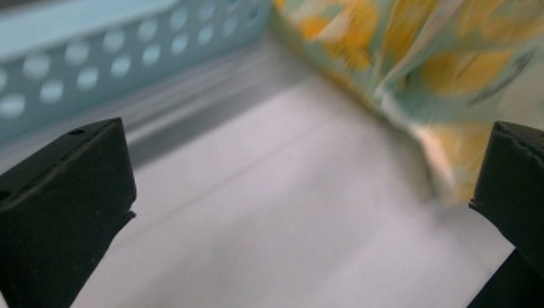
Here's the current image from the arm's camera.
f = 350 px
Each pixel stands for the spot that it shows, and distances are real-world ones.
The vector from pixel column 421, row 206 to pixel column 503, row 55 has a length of 77 millimeters.
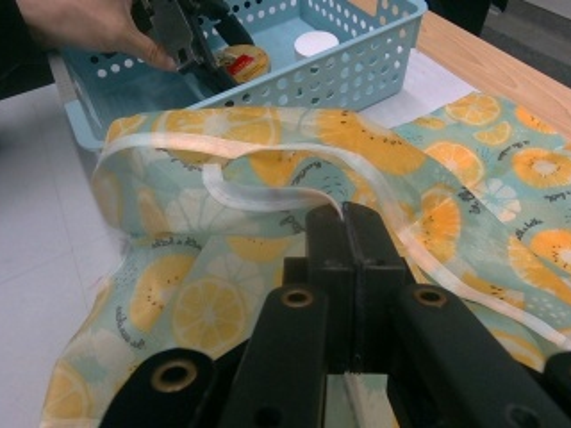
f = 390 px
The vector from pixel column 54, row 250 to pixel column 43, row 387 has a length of 108 millimeters.
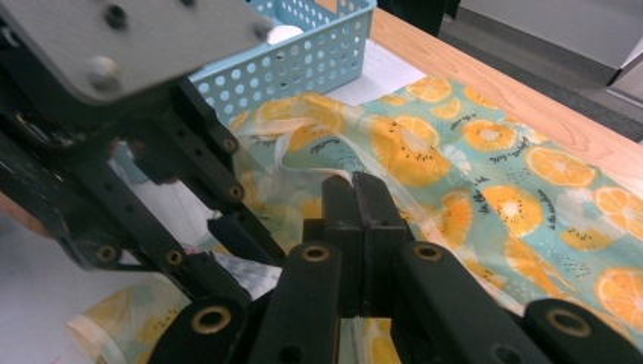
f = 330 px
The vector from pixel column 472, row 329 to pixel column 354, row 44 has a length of 318 millimeters.
